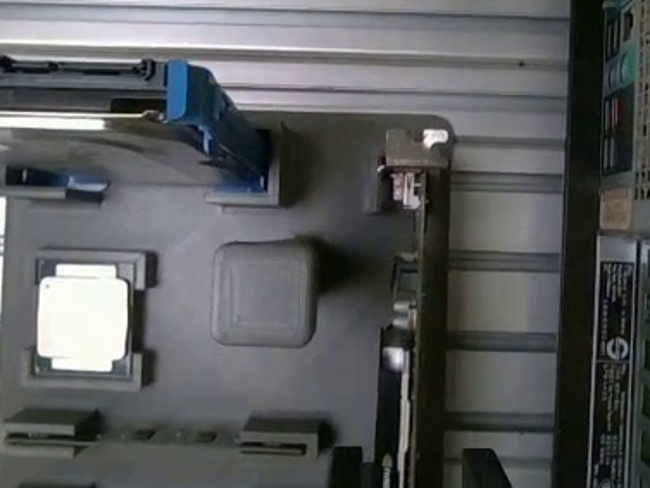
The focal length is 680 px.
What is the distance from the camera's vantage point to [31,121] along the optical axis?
0.615 feet

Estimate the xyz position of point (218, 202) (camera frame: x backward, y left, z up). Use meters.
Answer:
(-0.305, 0.047, 0.019)

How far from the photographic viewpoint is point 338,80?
1.098 feet

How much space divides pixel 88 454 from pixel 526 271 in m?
0.23

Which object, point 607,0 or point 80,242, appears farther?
point 80,242

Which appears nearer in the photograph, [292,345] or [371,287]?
[292,345]

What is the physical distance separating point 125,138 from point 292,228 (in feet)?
0.45

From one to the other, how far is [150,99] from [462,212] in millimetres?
190

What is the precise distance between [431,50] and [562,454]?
203mm

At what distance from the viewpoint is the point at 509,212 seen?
0.33 meters

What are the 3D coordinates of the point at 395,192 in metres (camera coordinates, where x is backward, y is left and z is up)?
(-0.275, -0.029, 0.021)

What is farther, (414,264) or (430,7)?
(430,7)

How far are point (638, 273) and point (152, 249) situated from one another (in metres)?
0.23

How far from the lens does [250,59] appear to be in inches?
13.29

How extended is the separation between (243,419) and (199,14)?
201 millimetres

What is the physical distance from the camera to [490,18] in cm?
32.9

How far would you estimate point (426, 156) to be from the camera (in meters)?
0.21

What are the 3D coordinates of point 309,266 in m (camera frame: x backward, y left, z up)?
(-0.192, 0.004, -0.006)

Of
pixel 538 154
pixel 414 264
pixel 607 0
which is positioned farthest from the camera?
pixel 538 154

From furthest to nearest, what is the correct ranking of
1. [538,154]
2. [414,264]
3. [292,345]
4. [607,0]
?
[538,154], [607,0], [414,264], [292,345]

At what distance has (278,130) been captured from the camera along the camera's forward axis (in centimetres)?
29.2

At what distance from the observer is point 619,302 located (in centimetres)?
30.8

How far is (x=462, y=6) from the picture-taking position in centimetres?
33.0
